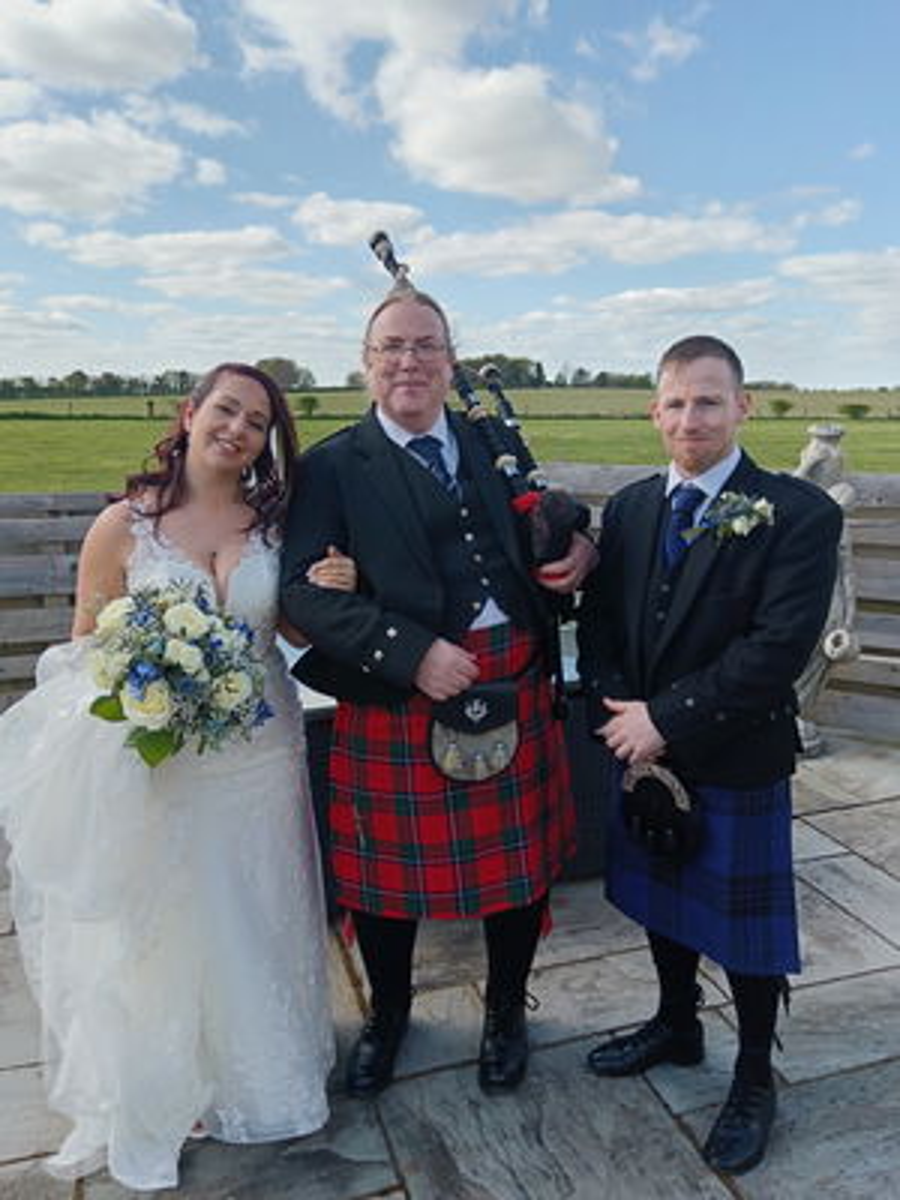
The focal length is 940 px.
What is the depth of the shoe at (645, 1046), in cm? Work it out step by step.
Edge pixels: (587, 1056), (704, 1038)
Actual size across the view: about 29.0 cm
Size in pixels = sqrt((704 - 587)^2 + (1056 - 1038)^2) = 118 px
Depth = focal length * actual size / size in pixels = 940 * 29.0 / 118 = 231.0 cm
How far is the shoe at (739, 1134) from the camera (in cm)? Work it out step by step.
Edge pixels: (771, 1080), (726, 1175)
Actual size across the view: about 23.5 cm
Size in pixels = sqrt((771 - 726)^2 + (1175 - 1080)^2) = 105 px
Depth = focal length * actual size / size in pixels = 940 * 23.5 / 105 = 210.4 cm
